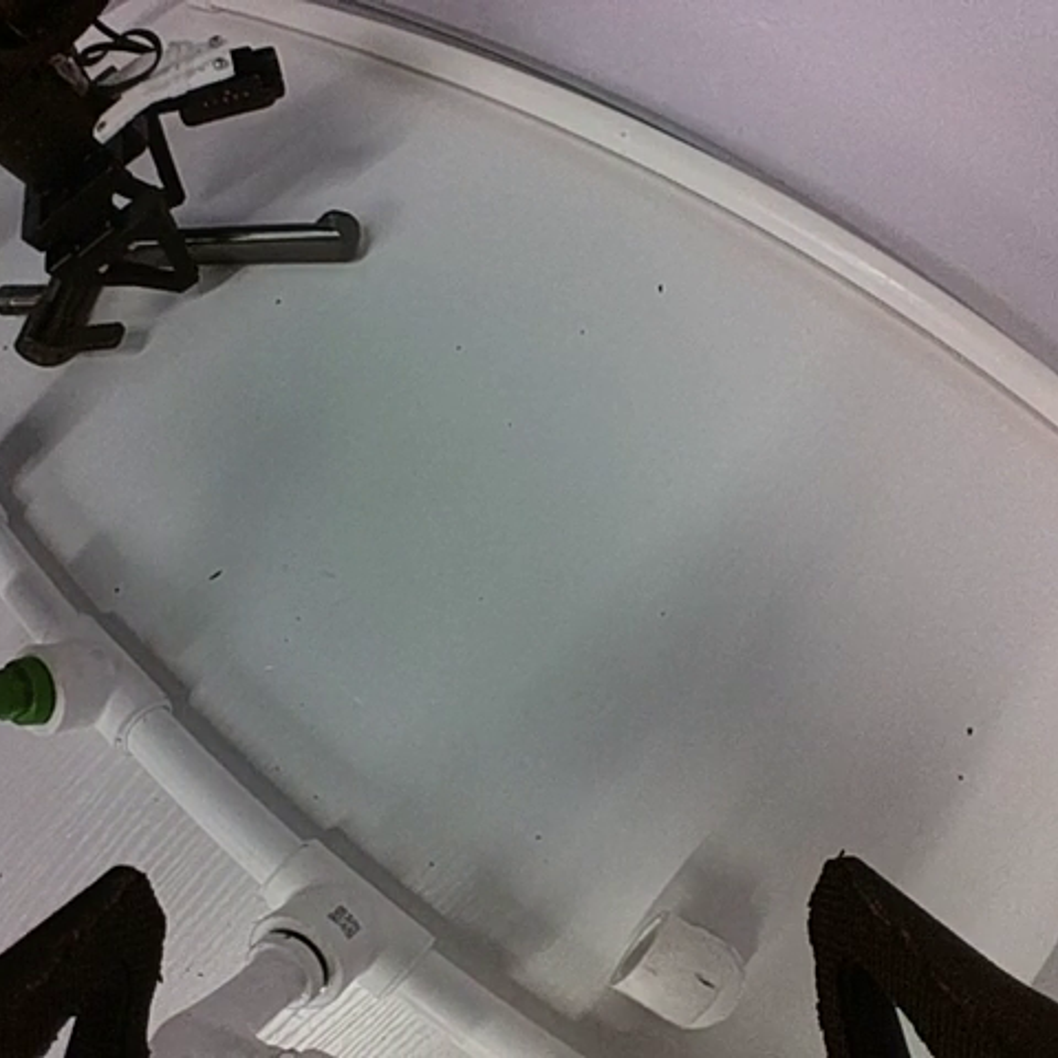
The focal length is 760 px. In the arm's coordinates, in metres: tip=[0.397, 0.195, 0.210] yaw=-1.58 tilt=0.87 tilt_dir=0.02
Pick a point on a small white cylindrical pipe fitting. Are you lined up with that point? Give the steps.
Small white cylindrical pipe fitting: pixel (682, 970)
Where the gripper would land if lowered straight down: (511, 864)
Error right in the picture ≈ 0.057 m
Error up in the picture ≈ -0.038 m
Picture right, in the arm's axes = (cos(yaw), sin(yaw)) = (cos(-1.58), sin(-1.58)) = (-0.009, -1.000)
Picture up, in the arm's axes = (-sin(yaw), cos(yaw)) = (1.000, -0.009)
Move = error right * picture right + error up * picture up = 0.057 * (-0.009, -1.000) + (-0.038) * (1.000, -0.009) = (-0.039, -0.057) m
Target = tip + move = (0.397, 0.195) + (-0.039, -0.057) = (0.358, 0.138) m
Length of the move = sqrt((-0.039)^2 + (-0.057)^2) = 0.069 m
Lined up (within 0.02 m)? 0.069 >= 0.02, so no
